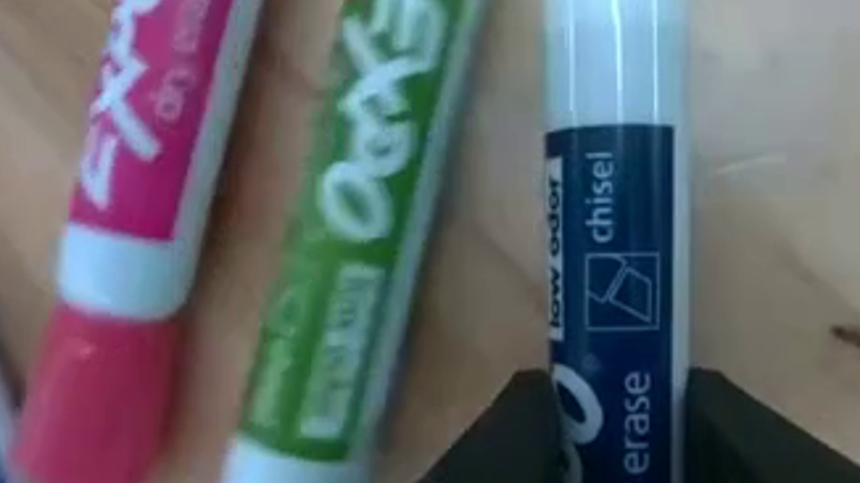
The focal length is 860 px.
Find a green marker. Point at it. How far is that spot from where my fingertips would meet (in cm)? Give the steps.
Where the fingertips would meet: pixel (618, 399), depth ≈ 10.9 cm
Green marker: pixel (317, 391), depth ≈ 10.4 cm
Forward = object depth - fingertip depth = 10.4 - 10.9 = -0.5 cm
Right of the fingertips ≈ -3.7 cm
Down from the fingertips ≈ -0.2 cm
Total distance = sqrt(forward^2 + right^2 + down^2) = sqrt((-0.5)^2 + (-3.7)^2 + (-0.2)^2) = 3.7 cm
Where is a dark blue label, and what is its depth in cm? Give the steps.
Location: (605, 159)
Edge pixels: (560, 403), (671, 403)
Size in the image = 671 - 560 = 111 px
True size ≈ 1.3 cm
Distance from the camera = focal length * true size / size in the image = 860 * 1.3 / 111 = 10.1 cm
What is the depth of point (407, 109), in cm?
10.3
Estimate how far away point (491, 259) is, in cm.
11.8
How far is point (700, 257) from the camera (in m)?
0.114
